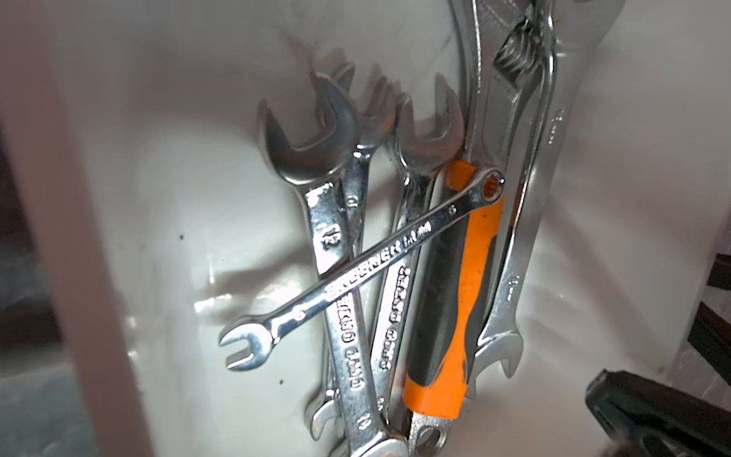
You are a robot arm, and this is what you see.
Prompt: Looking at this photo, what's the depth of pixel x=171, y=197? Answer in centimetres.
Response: Around 10.8 centimetres.

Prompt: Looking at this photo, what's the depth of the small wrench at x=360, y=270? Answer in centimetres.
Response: Around 13.1 centimetres.

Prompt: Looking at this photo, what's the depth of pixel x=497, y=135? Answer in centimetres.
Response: Around 13.9 centimetres.

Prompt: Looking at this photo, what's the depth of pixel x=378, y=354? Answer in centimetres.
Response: Around 14.9 centimetres.

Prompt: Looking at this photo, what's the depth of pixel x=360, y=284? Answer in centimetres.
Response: Around 13.2 centimetres.

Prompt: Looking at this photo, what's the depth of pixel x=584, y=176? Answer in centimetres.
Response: Around 15.6 centimetres.

